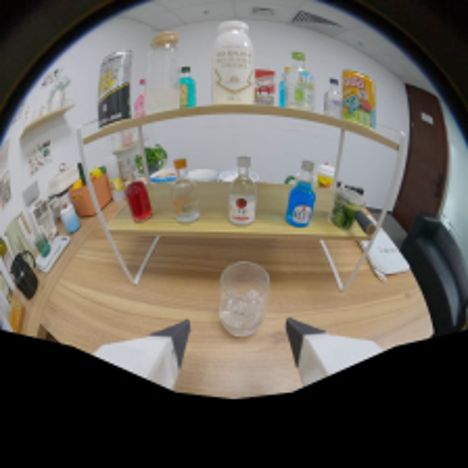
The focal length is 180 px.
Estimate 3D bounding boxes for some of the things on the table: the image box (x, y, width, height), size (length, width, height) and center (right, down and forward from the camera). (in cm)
clear glass cup: [219, 261, 51, 75], [7.1, 6.3, 13.4], [1.3, 11.2, 26.2] cm

